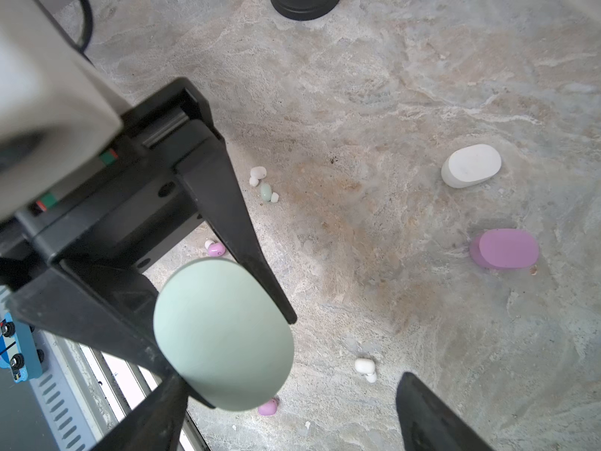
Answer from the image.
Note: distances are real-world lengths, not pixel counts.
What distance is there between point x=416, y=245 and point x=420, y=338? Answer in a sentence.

The segment joining point x=416, y=245 and point x=420, y=338 has a length of 10.0 cm.

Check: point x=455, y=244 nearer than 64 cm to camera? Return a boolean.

True

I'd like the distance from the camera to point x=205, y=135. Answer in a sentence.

In this image, the depth of point x=205, y=135 is roughly 9.9 cm.

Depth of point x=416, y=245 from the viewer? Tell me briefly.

In camera coordinates, point x=416, y=245 has a depth of 31.6 cm.

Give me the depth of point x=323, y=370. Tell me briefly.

The distance between the lens and point x=323, y=370 is 28.3 cm.

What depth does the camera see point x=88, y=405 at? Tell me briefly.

The camera sees point x=88, y=405 at a depth of 27.6 cm.

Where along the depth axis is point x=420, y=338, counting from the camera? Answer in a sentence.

In this image, the depth of point x=420, y=338 is roughly 28.9 cm.

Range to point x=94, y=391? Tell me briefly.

The z-distance from the camera to point x=94, y=391 is 28.0 cm.

